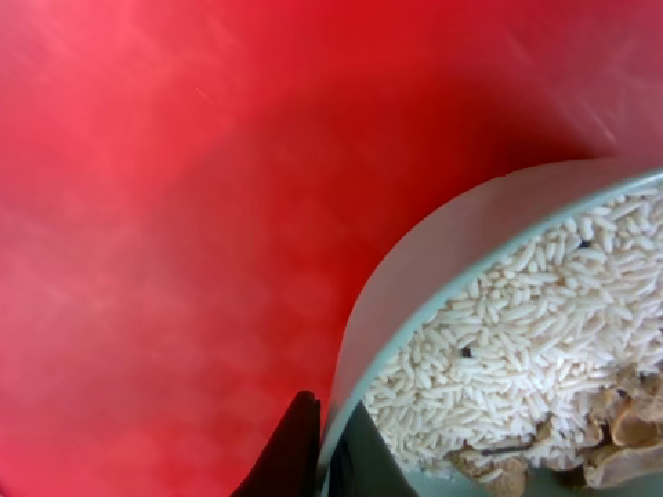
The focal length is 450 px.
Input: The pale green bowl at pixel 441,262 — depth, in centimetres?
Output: 8.2 centimetres, roughly.
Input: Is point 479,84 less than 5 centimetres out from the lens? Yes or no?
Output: No
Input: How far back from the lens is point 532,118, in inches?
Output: It's about 3.9 inches away.
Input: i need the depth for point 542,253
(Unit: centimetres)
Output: I'd say 10.5 centimetres.
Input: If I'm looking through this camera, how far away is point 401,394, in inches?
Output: That's 4.5 inches.
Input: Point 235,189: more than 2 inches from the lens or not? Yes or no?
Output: Yes
